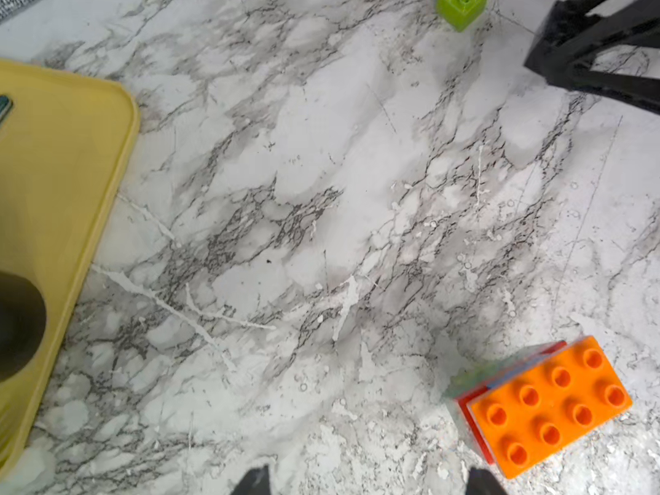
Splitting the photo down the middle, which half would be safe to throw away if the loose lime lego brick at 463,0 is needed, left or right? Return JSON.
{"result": "left"}

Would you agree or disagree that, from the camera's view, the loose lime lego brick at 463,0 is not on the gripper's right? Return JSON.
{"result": "disagree"}

